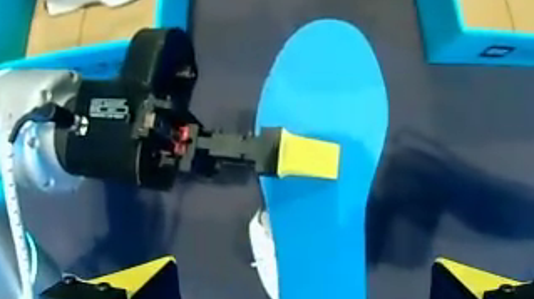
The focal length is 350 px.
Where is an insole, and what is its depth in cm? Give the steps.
Position in the image: (325, 179)
Edge pixels: (261, 192), (369, 192)
Size in the image = 369 - 261 = 108 px
Actual size ≈ 6.8 cm
Distance from the camera = focal length · actual size / size in the image = 350 · 6.8 / 108 = 22.0 cm
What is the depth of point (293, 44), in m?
0.255
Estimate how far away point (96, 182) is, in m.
0.517
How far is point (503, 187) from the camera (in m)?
0.558
